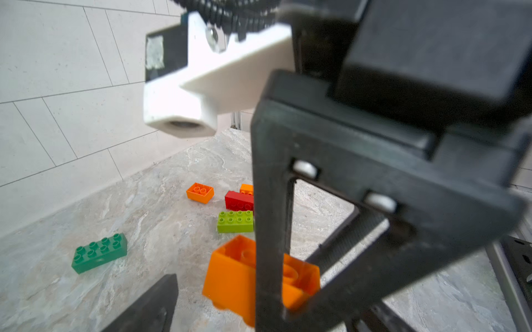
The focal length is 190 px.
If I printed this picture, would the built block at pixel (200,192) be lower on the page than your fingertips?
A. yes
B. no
B.

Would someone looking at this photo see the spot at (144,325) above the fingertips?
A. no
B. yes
A.

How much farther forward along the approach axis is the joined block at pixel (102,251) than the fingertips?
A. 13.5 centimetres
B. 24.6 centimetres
A.

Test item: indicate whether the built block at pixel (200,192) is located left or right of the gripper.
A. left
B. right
A.

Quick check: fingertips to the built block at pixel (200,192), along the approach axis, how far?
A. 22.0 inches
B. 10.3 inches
B.

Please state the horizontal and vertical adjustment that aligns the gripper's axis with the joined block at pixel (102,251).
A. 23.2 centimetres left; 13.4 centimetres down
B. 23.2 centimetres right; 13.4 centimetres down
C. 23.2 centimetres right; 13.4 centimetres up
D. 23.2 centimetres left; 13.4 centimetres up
A.

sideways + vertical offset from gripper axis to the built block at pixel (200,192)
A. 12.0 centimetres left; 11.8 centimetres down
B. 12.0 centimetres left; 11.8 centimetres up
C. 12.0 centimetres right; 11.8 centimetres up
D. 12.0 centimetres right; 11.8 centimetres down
A.

